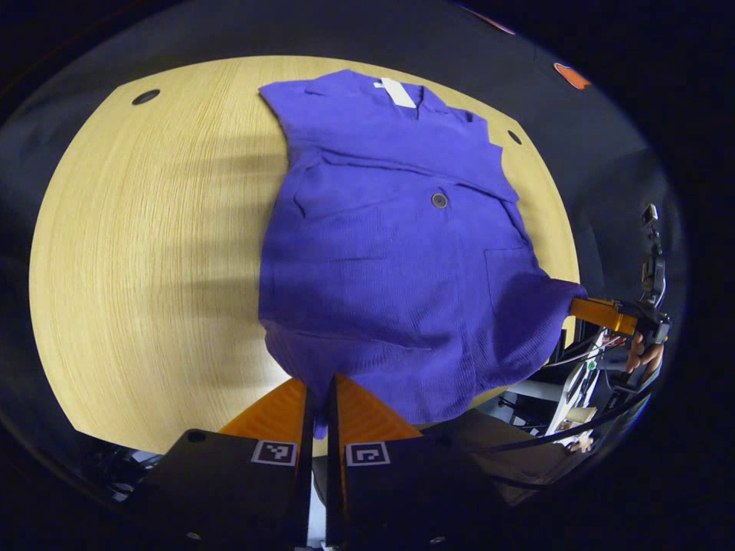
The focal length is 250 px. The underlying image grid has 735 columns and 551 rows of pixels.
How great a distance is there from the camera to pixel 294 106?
252 millimetres

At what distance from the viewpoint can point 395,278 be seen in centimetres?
28.2

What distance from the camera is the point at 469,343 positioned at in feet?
1.01

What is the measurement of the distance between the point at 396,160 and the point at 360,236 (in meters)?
0.14

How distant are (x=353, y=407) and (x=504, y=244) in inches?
15.32

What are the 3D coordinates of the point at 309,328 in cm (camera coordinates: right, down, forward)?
(-5.7, 6.1, 23.5)

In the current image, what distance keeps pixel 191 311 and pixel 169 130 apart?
27.4 cm

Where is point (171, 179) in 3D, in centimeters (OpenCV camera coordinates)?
(-21.2, -12.9, 18.9)

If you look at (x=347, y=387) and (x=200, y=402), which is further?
(x=200, y=402)

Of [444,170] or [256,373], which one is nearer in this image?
[256,373]

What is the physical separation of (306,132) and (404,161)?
0.14 metres

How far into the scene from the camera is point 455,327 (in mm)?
301

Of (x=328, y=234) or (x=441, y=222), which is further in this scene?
(x=441, y=222)

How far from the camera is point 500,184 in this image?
14.93 inches

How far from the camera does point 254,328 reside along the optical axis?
0.727ft

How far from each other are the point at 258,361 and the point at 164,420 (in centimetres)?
16.1

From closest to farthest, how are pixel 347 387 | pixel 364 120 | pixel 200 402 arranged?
pixel 347 387, pixel 200 402, pixel 364 120

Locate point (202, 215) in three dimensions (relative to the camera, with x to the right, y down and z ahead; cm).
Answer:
(-16.7, -7.4, 20.5)

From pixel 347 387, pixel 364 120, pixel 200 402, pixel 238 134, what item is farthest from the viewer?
pixel 364 120

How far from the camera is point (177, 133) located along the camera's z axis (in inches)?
7.43

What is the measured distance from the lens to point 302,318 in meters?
0.24

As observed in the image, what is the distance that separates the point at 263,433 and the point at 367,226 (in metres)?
0.25

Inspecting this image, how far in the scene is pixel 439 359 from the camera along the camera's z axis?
273 mm
